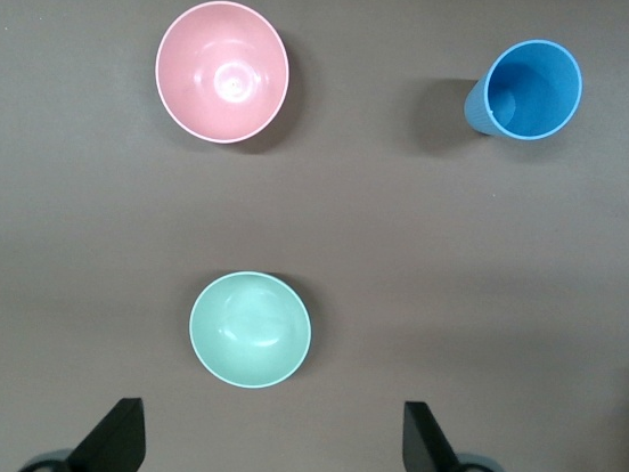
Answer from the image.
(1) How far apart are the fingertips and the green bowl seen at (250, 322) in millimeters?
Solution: The distance separating the green bowl from the fingertips is 378 millimeters.
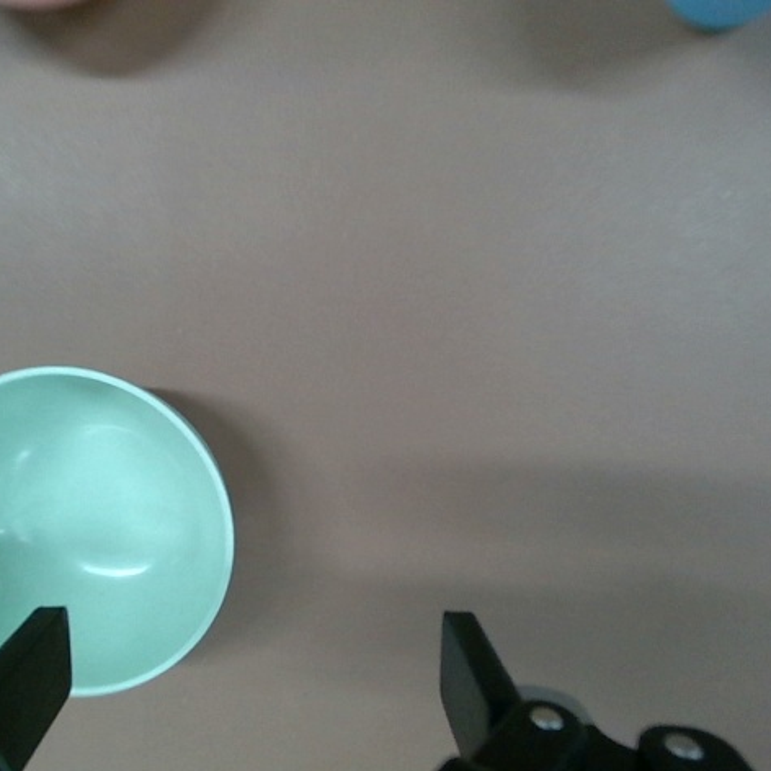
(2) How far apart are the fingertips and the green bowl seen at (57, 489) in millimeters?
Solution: The distance separating the green bowl from the fingertips is 172 millimeters.
